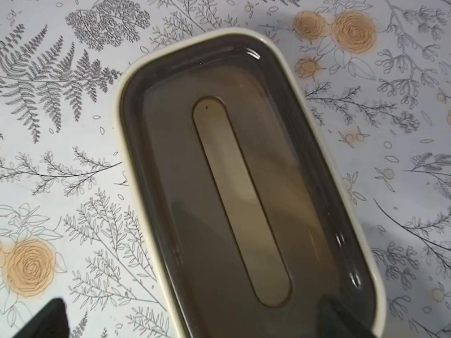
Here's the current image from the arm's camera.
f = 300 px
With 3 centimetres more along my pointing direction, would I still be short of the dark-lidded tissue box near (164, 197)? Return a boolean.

True

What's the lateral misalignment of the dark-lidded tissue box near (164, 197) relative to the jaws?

From here, 1.6 centimetres left.

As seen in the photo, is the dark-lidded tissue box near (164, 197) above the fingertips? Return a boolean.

True.

